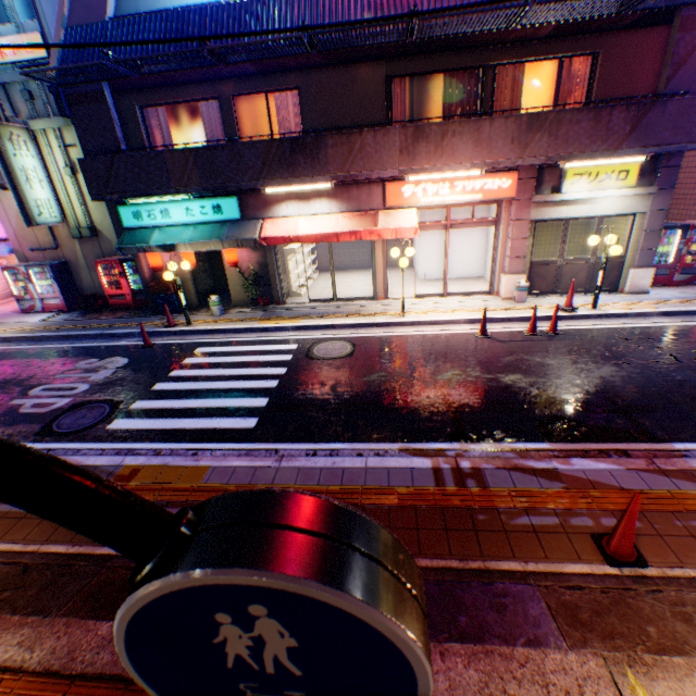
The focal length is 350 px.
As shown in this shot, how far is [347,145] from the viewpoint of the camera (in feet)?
32.5

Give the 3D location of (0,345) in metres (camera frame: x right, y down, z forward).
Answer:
(-12.46, -0.10, 12.48)

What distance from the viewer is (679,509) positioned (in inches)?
169

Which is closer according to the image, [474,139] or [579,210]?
[474,139]

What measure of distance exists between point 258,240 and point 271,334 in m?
3.13

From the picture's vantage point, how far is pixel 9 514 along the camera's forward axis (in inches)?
197

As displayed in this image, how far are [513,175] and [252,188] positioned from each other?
26.4 ft

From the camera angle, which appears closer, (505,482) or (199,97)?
(505,482)

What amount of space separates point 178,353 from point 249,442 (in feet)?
18.0

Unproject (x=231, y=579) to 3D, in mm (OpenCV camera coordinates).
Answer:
(-167, 330, 496)

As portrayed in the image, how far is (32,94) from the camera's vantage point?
497 inches

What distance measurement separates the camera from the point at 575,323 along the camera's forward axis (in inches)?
408

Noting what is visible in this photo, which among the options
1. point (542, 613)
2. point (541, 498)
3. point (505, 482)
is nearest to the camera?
point (542, 613)

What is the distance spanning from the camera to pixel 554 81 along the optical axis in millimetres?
10438

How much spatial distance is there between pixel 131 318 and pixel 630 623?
51.5ft

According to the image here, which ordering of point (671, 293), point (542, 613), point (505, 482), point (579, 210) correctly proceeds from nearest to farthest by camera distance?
1. point (542, 613)
2. point (505, 482)
3. point (579, 210)
4. point (671, 293)

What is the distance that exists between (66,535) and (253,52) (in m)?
10.9

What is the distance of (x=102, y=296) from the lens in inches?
589

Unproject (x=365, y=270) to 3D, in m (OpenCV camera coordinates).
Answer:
(0.96, -4.15, 18.58)

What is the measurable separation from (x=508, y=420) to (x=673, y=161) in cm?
1008

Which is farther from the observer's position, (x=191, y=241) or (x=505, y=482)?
(x=191, y=241)

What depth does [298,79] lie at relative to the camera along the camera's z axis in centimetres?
1048

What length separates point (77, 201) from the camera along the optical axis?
14141 mm
